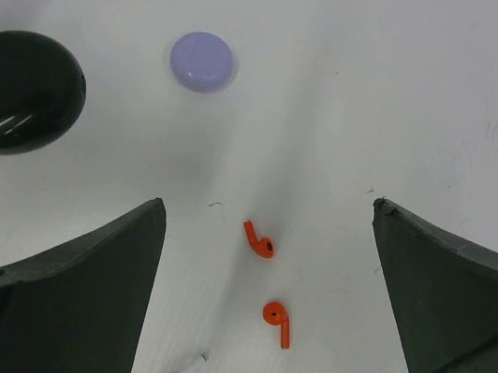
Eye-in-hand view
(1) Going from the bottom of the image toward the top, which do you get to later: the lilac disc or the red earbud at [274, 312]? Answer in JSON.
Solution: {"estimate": "the lilac disc"}
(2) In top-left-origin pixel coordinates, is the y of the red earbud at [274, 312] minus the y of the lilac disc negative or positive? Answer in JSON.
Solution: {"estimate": "positive"}
